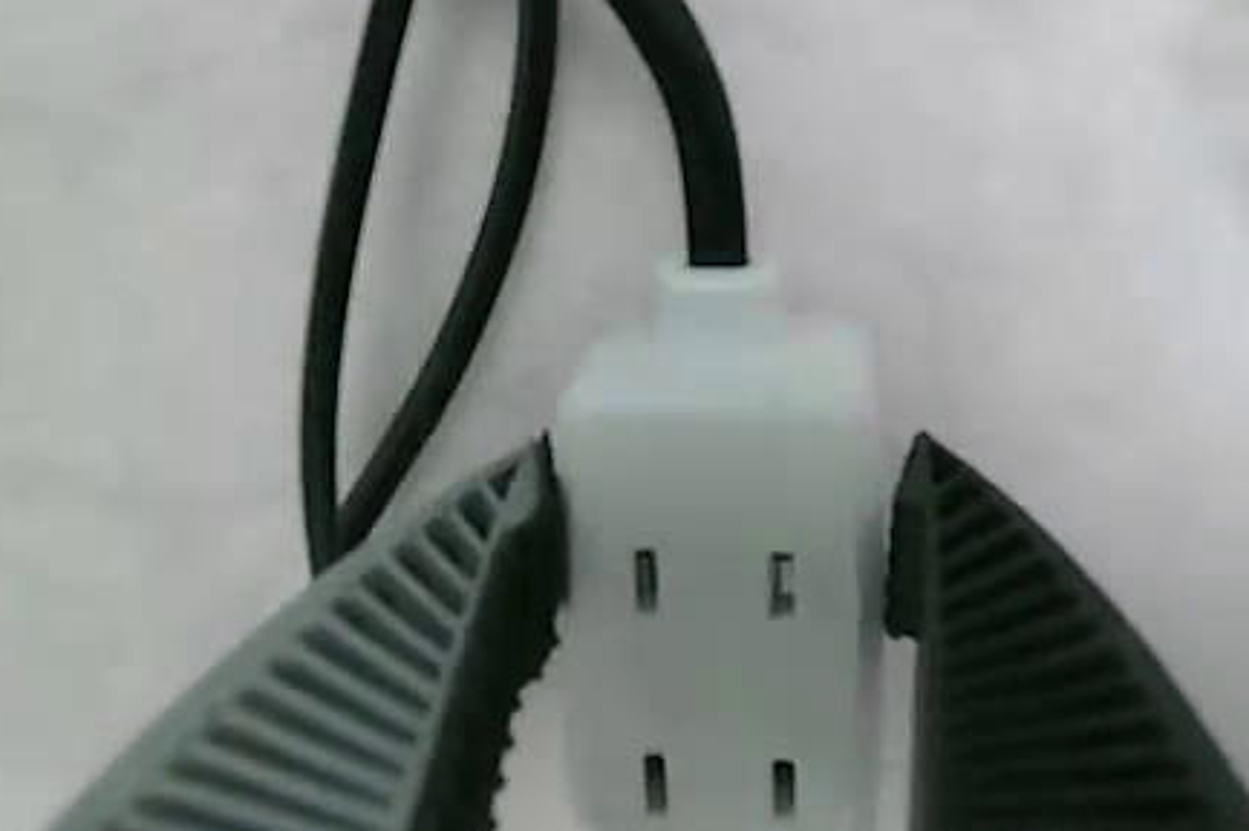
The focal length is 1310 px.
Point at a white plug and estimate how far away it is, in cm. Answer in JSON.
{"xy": [722, 468], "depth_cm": 11.6}
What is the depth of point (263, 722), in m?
0.094
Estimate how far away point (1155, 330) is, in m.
0.138
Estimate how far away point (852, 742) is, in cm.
12.0
